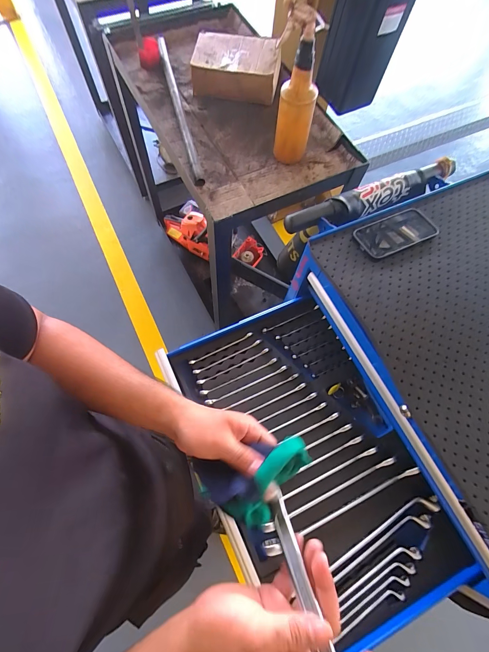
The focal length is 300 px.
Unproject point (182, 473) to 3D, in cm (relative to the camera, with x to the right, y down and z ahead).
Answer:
(-12.7, 30.2, 58.1)

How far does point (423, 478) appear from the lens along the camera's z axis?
53.9cm

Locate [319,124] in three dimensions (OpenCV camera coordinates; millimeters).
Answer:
(216, -584, 922)

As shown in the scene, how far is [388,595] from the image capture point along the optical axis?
1.583 feet

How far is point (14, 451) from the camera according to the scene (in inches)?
7.87

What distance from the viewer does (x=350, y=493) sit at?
1.760ft

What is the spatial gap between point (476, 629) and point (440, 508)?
133.6 centimetres

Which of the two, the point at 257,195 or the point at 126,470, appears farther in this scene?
the point at 257,195

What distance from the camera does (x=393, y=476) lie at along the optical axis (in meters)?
0.546

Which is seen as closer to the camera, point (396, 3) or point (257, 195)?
point (257, 195)

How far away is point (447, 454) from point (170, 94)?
44.95 inches

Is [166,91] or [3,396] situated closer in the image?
[3,396]

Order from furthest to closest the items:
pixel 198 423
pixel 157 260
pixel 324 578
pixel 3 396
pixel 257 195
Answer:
pixel 157 260 → pixel 257 195 → pixel 198 423 → pixel 324 578 → pixel 3 396

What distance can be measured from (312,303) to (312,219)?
17.5 centimetres

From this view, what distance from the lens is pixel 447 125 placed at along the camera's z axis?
7.316 feet

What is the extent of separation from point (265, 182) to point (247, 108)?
33.6 centimetres

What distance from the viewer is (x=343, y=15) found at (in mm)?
1010

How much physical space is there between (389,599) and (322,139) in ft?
3.619

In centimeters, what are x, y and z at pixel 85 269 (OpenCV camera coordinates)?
(-96.1, -33.1, 180.5)

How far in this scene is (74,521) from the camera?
23.1cm

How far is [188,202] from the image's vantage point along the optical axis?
1657 millimetres

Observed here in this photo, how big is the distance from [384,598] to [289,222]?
0.706 meters

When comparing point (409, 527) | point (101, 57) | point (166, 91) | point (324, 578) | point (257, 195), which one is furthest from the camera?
point (101, 57)
